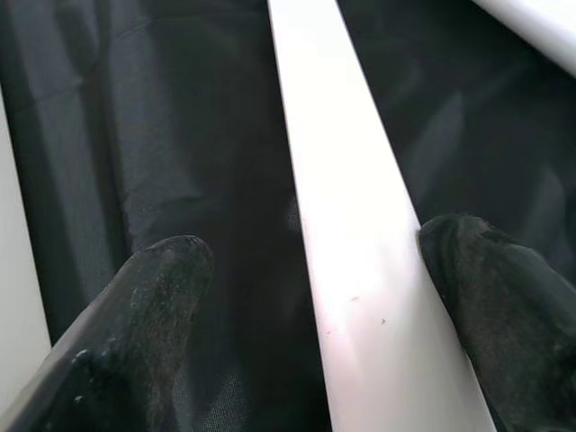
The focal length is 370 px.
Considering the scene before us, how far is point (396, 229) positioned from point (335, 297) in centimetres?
2.7

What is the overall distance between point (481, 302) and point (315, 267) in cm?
3.8

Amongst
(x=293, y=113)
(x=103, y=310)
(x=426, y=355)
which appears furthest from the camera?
(x=293, y=113)

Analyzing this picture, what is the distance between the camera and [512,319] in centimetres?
6.5

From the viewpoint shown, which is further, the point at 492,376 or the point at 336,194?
the point at 336,194

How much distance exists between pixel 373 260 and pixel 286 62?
0.266 ft

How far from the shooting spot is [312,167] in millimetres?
111

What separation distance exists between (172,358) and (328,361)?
0.114 ft

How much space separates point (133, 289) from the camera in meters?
0.064

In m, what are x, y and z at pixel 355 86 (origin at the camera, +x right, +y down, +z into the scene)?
(0.024, -0.045, 0.132)

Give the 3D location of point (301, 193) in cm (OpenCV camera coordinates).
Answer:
(0.3, -0.5, 10.6)

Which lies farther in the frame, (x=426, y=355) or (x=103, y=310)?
(x=426, y=355)

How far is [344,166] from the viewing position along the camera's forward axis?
0.112 meters

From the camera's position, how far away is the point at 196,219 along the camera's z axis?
15.1cm

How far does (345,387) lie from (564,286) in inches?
1.88

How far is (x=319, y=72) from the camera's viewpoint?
13.3 centimetres

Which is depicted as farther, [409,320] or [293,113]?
[293,113]

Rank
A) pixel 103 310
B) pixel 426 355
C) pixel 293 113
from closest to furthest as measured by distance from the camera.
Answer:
pixel 103 310 → pixel 426 355 → pixel 293 113

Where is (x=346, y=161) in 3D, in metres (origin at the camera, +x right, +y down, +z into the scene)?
(0.018, -0.016, 0.113)

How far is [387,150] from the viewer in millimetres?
117

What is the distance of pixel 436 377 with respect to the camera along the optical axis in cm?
8.2

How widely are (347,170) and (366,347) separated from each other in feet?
0.170

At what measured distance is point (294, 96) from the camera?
0.126 meters
